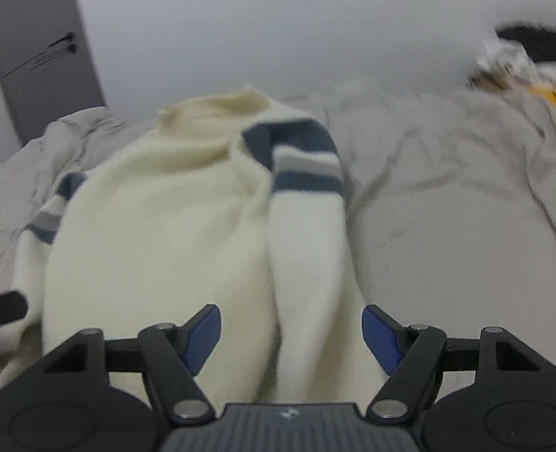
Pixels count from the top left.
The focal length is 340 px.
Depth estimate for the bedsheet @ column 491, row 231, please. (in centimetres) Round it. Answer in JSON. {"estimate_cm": 32}
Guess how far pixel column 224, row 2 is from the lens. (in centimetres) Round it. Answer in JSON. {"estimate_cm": 111}
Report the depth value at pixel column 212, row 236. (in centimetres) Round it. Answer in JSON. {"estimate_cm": 36}
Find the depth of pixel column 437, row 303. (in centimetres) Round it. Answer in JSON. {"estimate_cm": 27}
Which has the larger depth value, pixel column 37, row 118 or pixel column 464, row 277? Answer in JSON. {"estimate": "pixel column 37, row 118"}
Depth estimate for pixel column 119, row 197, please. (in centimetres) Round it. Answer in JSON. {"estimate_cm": 42}
